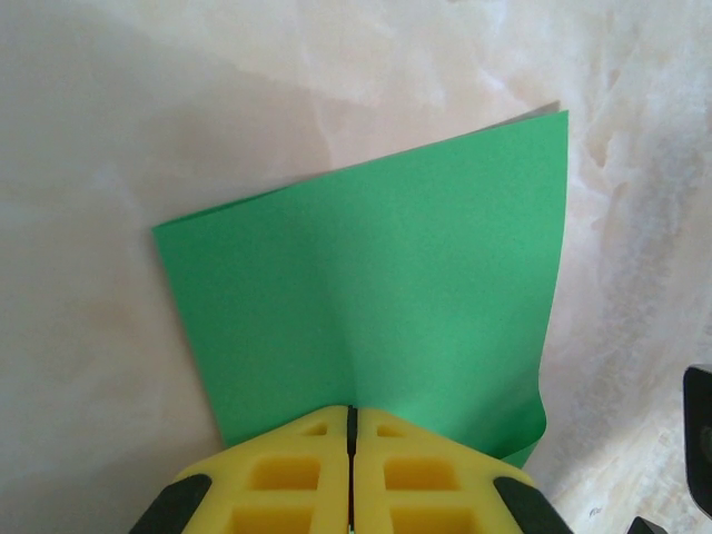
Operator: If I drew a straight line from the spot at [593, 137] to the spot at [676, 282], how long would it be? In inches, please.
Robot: 4.3 in
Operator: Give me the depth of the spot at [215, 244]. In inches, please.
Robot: 2.6 in
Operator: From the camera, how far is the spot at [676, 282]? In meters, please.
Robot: 0.184 m
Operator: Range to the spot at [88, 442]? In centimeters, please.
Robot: 6.5 cm
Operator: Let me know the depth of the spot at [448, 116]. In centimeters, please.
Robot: 8.5 cm
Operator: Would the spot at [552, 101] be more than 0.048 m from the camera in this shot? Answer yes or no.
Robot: yes
